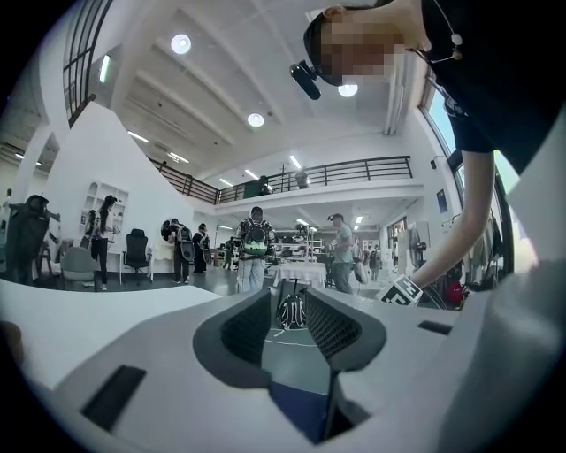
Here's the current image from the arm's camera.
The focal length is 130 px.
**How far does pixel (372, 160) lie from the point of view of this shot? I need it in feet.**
Roughly 10.7 feet.

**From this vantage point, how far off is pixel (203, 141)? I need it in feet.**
That's 14.1 feet.

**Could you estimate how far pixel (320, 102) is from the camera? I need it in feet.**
Around 10.2 feet.

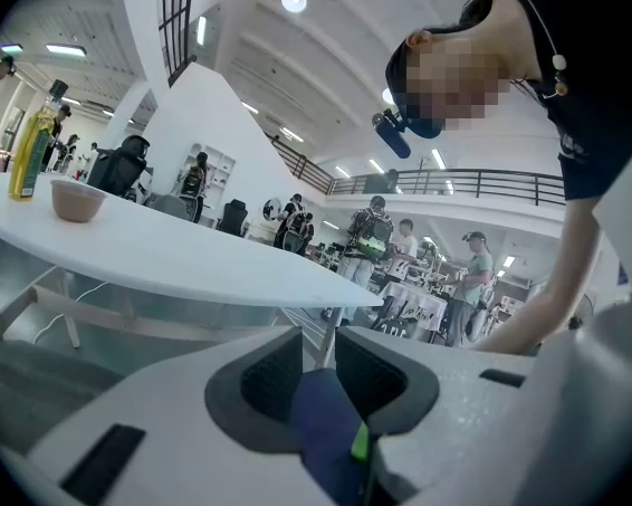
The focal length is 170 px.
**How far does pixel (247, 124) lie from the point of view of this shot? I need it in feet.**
Roughly 8.9 feet.

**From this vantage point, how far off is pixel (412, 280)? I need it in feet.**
That's 10.7 feet.

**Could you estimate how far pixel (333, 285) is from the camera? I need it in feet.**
Around 1.6 feet.

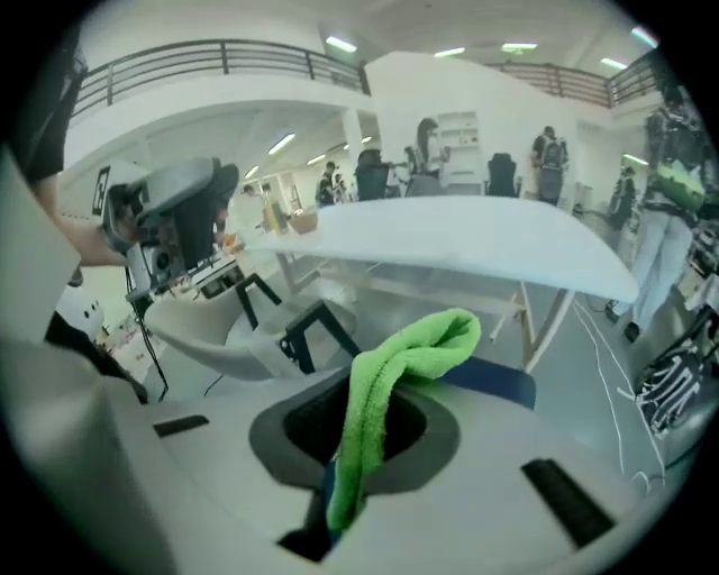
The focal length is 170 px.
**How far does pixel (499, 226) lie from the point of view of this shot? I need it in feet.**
Roughly 0.9 feet.

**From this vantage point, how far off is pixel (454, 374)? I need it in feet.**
That's 1.2 feet.

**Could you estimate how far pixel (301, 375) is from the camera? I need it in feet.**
Around 1.2 feet.

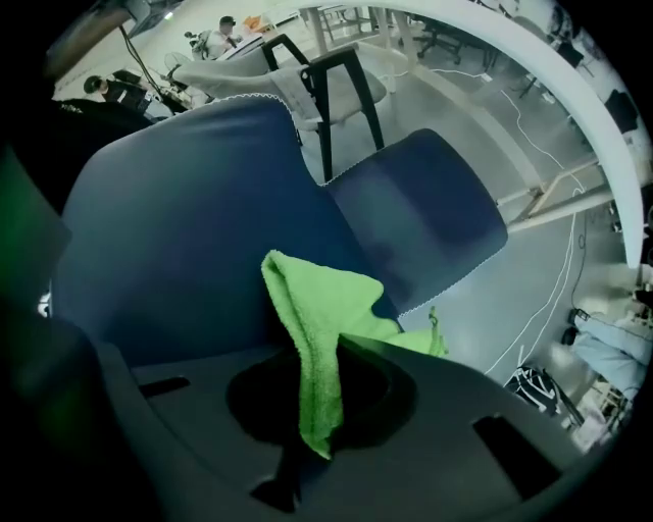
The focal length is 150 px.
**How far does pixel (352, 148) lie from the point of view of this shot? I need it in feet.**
Roughly 2.5 feet.

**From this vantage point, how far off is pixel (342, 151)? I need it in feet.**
That's 2.6 feet.

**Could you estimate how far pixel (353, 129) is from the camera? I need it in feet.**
Around 2.5 feet.

